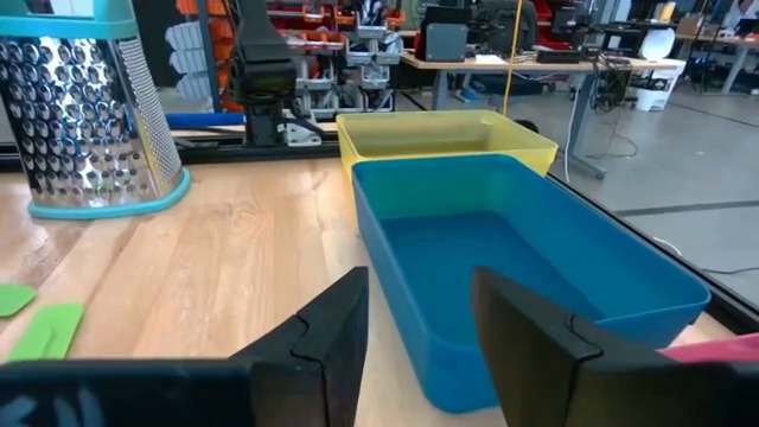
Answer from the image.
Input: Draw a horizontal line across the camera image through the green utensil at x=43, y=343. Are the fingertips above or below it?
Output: The fingertips appear above the green utensil at x=43, y=343 in the camera image.
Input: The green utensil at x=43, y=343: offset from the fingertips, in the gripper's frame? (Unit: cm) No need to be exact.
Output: Move 24 cm to the left, 12 cm down and 12 cm forward.
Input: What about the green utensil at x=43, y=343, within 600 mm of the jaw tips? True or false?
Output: True
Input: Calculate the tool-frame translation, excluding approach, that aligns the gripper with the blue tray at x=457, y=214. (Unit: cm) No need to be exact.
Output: The sideways and vertical offset from the gripper's axis to the blue tray at x=457, y=214 is 8 cm to the right and 10 cm down.
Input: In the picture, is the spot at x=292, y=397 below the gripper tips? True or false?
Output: True.
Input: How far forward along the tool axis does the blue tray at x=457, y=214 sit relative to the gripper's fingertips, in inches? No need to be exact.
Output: Roughly 13 in.
